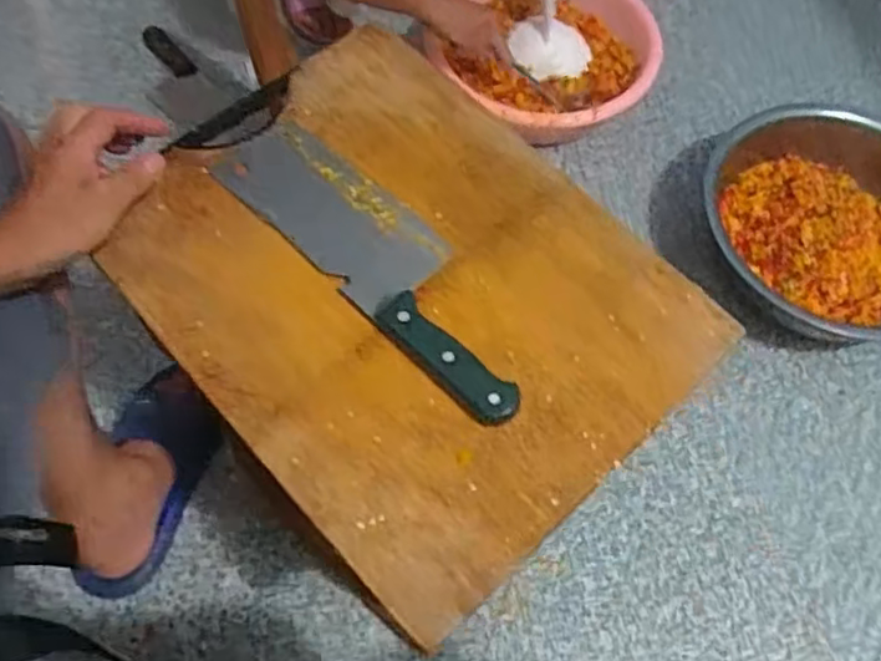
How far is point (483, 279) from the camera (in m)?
0.51
